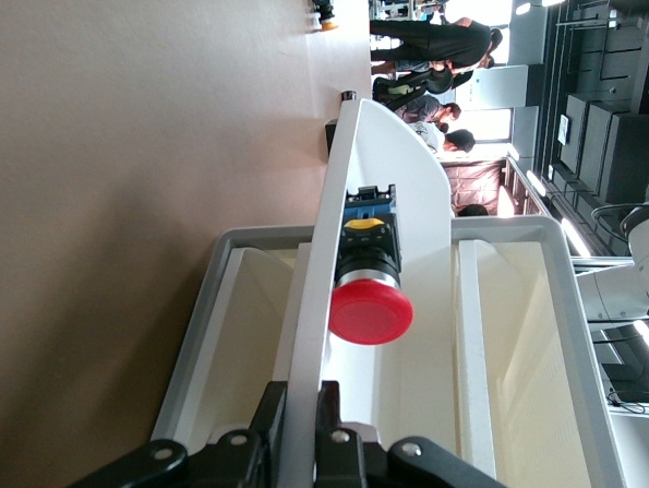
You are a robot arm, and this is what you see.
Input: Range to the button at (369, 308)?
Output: About 18.3 cm.
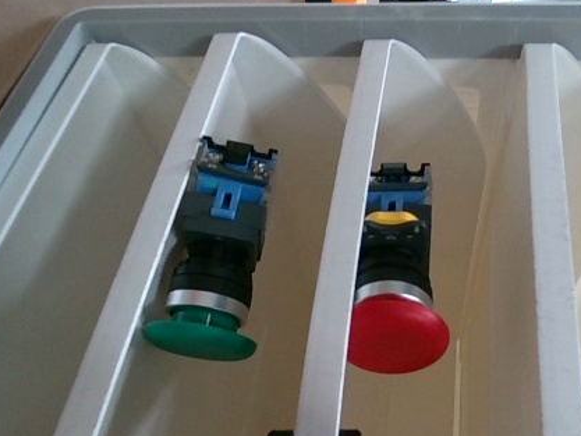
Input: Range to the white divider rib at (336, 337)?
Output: About 15.9 cm.
